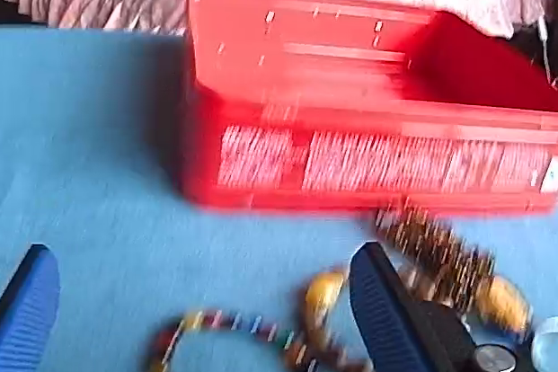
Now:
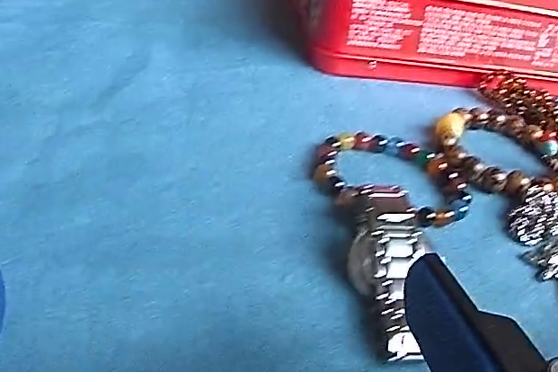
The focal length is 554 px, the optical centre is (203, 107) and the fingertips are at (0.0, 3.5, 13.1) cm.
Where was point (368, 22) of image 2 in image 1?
[243, 156]
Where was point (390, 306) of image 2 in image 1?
out of view
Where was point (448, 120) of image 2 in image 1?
[320, 287]
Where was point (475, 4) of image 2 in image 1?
[370, 129]
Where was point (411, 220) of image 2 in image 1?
out of view
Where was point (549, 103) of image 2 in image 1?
[453, 245]
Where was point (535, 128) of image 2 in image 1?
[430, 284]
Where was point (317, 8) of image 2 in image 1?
[191, 132]
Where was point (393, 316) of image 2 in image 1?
out of view
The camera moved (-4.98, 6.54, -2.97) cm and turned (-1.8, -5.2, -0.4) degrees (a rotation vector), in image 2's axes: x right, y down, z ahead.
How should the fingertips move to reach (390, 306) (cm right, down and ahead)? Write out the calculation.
Same point in image 1: out of view, so can't triangulate
Depth ≈ 15.2 cm
Right of the camera ≈ 5.6 cm
Down from the camera ≈ 6.0 cm
From the fingertips = (right, down, depth) − fingertips = (5.6, 6.0, 15.2) − (0.0, 3.5, 13.1) = (5.6, 2.5, 2.1) cm
Is that point where the fingertips would close? no
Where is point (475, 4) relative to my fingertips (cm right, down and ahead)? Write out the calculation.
Same point in image 1: (370, 129)
Lens distortion: too large to triangulate
Depth ≈ 29.2 cm
Right of the camera ≈ 15.9 cm
Down from the camera ≈ -6.0 cm
From the fingertips = (right, down, depth) − fingertips = (15.9, -6.0, 29.2) − (0.0, 3.5, 13.1) = (15.9, -9.5, 16.1) cm
Is that point where the fingertips would close? no
